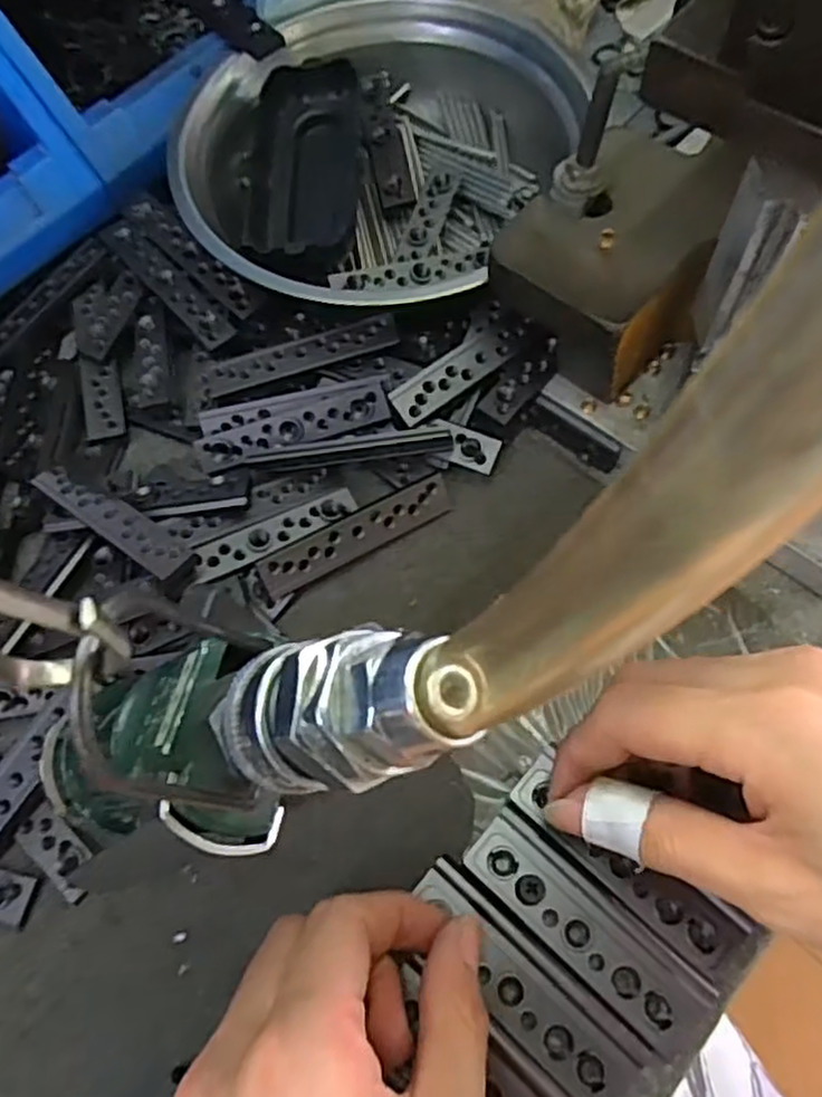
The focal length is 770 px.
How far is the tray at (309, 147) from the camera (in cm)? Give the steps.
Opposite edges: (313, 64), (298, 257)
Actual size ≈ 9.4 cm
Apparent size = √((313 − 298)² + (257 − 64)²) = 194 px
Distance from the camera = focal length × actual size / apparent size = 770 × 9.4 / 194 = 37.3 cm
